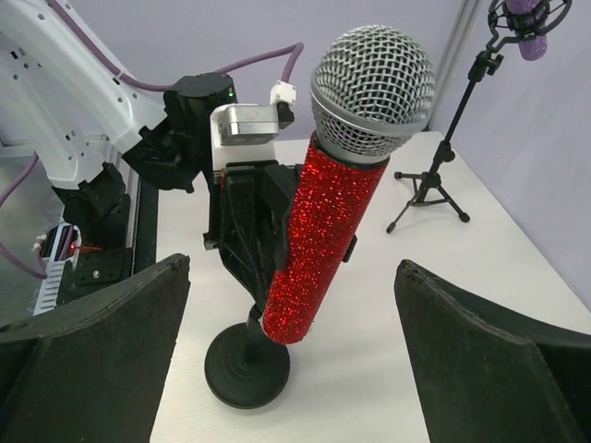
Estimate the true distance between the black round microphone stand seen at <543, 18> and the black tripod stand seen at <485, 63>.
79 millimeters
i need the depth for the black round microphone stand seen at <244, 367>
464 millimeters
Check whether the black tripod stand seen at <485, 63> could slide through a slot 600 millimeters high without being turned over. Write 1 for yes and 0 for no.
1
